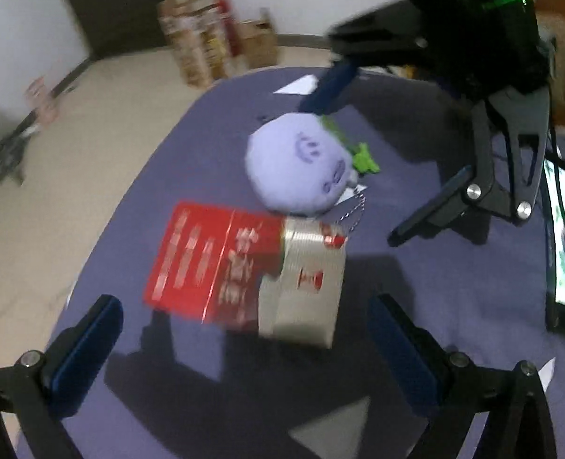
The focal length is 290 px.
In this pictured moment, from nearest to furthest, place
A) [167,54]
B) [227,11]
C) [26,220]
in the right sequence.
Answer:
1. [26,220]
2. [227,11]
3. [167,54]

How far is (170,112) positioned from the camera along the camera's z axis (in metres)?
1.311

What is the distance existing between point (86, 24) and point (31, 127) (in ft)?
3.146

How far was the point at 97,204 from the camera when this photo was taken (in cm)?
102.1

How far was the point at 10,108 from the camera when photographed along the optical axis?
3.991 ft

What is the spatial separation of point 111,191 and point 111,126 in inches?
20.19

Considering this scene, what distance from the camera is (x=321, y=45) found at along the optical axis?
1535 mm

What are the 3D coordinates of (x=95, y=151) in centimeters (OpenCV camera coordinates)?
(-93.0, -39.5, 120.4)

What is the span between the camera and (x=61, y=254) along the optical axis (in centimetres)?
89.4

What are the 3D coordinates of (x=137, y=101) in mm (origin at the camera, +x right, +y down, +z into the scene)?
(-821, -746, 1410)

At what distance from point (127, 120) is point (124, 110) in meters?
0.137

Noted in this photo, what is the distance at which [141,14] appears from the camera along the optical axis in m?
1.472

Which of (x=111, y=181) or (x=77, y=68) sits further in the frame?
(x=77, y=68)

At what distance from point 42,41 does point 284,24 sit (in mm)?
1822

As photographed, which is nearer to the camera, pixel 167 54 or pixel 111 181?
pixel 111 181

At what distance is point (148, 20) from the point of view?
1524mm

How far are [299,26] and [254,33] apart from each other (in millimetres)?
327

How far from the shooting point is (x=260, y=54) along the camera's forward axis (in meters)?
1.463

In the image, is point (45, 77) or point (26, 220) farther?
point (45, 77)

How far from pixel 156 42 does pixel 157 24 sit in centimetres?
16.7

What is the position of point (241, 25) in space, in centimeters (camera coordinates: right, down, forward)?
(-20.7, -118.0, 137.2)

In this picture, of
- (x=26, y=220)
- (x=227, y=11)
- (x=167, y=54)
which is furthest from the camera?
(x=167, y=54)

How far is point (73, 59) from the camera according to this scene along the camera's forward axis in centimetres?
163.4
